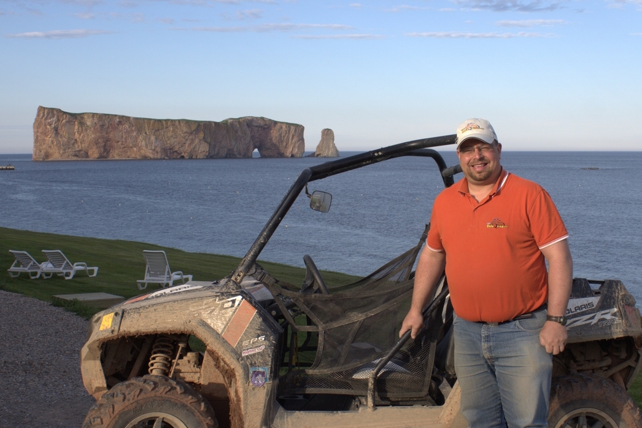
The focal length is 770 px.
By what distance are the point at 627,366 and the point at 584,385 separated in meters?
0.74

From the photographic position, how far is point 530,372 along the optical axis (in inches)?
170

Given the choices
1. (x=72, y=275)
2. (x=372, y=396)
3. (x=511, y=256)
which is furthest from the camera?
(x=72, y=275)

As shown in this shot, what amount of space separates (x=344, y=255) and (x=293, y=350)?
1542 inches

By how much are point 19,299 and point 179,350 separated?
9993 mm

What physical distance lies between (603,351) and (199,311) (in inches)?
113

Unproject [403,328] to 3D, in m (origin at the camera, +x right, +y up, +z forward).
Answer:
(0.52, -0.73, 4.84)

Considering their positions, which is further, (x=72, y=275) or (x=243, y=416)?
(x=72, y=275)

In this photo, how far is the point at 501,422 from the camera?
4608mm

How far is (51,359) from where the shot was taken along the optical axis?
1006cm

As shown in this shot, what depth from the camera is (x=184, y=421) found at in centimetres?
497

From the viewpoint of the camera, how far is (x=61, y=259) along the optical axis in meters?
21.4

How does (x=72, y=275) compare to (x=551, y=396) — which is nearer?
(x=551, y=396)

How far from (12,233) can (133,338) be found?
109 ft

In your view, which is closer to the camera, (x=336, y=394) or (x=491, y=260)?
(x=491, y=260)

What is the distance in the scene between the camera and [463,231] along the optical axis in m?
4.41

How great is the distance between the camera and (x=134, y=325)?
5143 millimetres

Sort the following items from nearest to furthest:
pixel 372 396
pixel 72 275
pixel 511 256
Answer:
1. pixel 511 256
2. pixel 372 396
3. pixel 72 275

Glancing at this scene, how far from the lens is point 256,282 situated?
5.66 meters

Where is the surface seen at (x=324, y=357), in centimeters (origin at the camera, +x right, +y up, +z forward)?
(2, -97, 522)

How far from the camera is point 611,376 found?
17.8 ft

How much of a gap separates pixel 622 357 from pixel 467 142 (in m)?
2.14

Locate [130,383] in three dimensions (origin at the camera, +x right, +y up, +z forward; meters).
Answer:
(-1.22, -1.09, 5.00)
